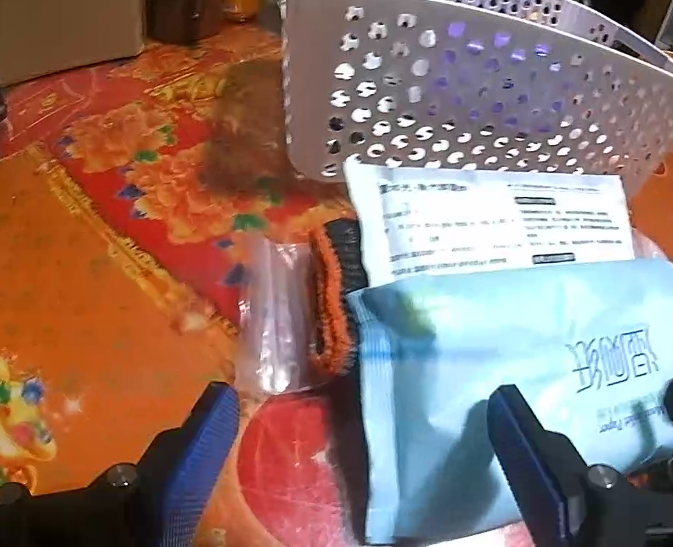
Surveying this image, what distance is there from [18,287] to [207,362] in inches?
4.70

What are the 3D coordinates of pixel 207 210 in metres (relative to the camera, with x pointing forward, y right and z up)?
(0.232, -0.073, 0.035)

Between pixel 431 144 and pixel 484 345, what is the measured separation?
0.131 meters

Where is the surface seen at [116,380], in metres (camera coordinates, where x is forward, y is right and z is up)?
(0.157, -0.092, -0.044)

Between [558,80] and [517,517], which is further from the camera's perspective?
[558,80]

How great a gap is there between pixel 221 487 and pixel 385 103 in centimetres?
18.2

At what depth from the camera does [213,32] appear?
42.3 cm

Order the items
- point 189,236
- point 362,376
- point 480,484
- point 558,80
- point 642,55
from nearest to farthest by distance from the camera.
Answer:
1. point 480,484
2. point 362,376
3. point 558,80
4. point 189,236
5. point 642,55

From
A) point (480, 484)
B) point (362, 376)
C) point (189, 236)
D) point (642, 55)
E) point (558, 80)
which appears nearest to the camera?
point (480, 484)

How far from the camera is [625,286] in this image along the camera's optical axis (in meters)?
0.132

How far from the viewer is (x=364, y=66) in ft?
0.574

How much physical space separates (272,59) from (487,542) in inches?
16.50

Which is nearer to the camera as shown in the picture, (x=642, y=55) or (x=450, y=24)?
(x=450, y=24)

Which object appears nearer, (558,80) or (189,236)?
(558,80)

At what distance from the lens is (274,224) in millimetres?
230

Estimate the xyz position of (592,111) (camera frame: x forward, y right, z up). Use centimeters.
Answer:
(19.5, 14.1, 9.1)

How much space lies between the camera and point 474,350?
0.409 feet

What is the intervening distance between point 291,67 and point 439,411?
164 mm

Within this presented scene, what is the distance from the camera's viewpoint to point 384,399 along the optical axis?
134 millimetres

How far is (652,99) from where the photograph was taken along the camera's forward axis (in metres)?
0.184

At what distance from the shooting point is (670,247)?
0.256 m

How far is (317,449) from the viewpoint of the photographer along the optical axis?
0.493 feet

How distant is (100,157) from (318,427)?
9.19 inches
